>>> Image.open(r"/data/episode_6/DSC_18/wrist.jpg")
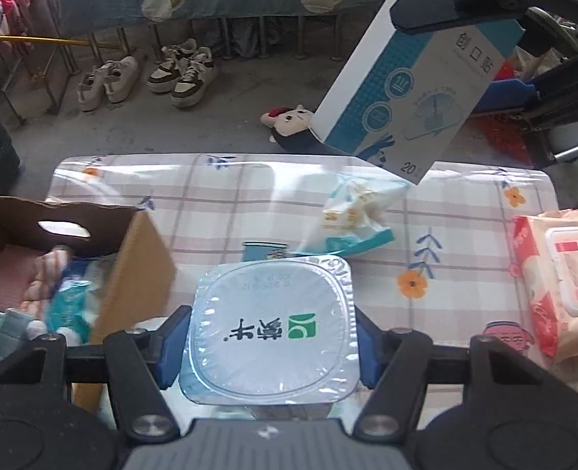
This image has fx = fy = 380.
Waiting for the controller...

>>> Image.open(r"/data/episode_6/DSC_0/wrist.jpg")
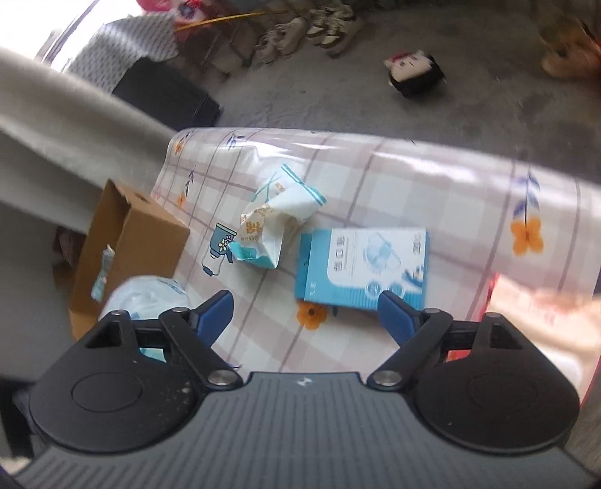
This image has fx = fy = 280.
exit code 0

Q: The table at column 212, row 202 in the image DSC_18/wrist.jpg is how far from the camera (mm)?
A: 494 mm.
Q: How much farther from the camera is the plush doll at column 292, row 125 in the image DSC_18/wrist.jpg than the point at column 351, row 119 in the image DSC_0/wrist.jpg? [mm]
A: 193 mm.
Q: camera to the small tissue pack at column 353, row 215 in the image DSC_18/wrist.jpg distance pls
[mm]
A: 418 mm.
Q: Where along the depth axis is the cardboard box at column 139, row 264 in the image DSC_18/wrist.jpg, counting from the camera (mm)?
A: 354 mm.
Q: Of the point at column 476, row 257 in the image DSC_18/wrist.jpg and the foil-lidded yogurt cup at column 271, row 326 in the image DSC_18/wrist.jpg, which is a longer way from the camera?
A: The point at column 476, row 257 in the image DSC_18/wrist.jpg.
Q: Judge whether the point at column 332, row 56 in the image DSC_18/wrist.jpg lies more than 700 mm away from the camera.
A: Yep.
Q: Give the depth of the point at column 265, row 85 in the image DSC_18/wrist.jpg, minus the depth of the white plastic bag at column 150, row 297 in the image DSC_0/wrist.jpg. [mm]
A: 977 mm.
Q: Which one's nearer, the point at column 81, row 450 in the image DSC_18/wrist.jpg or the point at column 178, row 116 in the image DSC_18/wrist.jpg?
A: The point at column 81, row 450 in the image DSC_18/wrist.jpg.
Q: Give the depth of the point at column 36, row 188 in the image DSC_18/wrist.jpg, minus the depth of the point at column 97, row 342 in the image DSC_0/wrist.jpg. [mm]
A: 1012 mm.
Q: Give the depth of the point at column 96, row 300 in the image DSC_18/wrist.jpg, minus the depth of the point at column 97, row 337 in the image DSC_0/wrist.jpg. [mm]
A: 305 mm.
